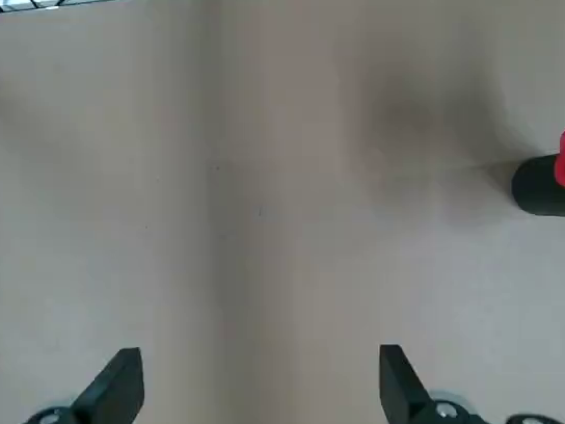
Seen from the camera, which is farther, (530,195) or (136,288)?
(136,288)

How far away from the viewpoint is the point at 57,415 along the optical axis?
0.332ft

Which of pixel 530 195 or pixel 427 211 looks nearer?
pixel 530 195

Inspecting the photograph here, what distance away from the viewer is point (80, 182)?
0.68 m

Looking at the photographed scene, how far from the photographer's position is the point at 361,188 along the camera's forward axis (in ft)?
2.16

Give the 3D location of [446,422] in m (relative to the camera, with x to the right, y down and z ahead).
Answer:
(0.037, 0.048, 0.091)

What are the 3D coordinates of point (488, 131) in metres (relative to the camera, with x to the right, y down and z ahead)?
(0.338, -0.132, 0.650)

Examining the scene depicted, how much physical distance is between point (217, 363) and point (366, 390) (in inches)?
9.87

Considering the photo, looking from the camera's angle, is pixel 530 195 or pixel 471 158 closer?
pixel 530 195

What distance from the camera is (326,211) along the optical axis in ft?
2.17

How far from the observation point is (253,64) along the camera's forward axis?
0.66 meters

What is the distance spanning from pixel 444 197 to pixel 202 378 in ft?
1.64

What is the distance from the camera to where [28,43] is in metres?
0.68

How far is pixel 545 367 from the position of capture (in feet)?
2.14

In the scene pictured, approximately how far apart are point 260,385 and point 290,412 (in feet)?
0.22

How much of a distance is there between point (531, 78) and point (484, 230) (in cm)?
26.0

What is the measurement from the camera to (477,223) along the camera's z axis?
0.65m

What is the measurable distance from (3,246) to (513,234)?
0.85 metres

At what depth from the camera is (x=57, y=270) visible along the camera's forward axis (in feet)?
2.23

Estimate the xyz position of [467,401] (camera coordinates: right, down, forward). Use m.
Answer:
(0.306, 0.313, 0.659)

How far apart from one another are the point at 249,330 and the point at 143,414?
0.754 feet
